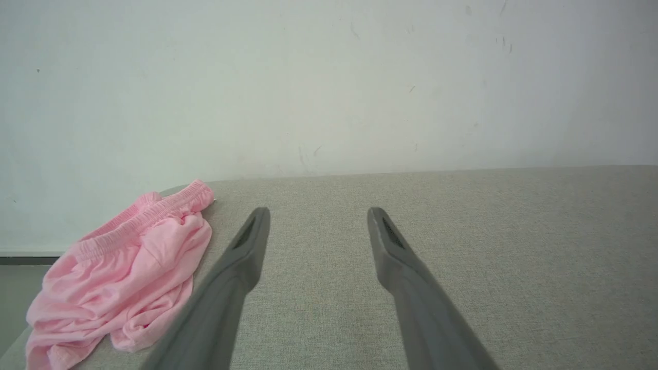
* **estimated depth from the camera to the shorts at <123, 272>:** 241mm
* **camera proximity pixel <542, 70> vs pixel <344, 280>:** pixel <344, 280>
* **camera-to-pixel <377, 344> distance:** 209mm
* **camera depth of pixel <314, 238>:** 316mm
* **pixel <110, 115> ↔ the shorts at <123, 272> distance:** 470mm
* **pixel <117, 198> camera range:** 674mm
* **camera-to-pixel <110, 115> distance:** 540mm
